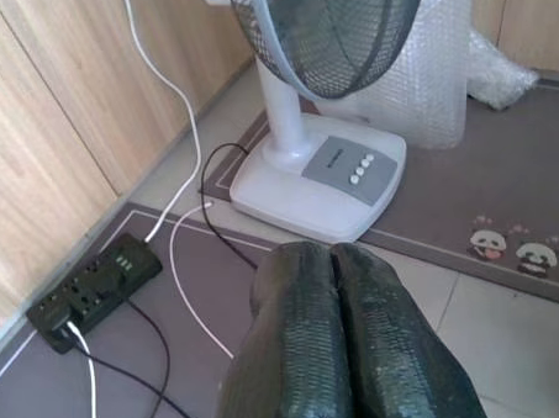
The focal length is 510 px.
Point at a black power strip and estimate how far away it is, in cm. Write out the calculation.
Position in the image: (89, 294)
Edge pixels: (42, 334), (146, 245)
Size in the image = sqrt((146 - 42)^2 + (334 - 245)^2) = 137 px
Physical size: about 19.5 cm
Distance = focal length * physical size / size in the image = 510 * 19.5 / 137 = 72.6 cm
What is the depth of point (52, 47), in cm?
68.2
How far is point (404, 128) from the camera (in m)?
0.84
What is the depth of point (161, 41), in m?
0.85
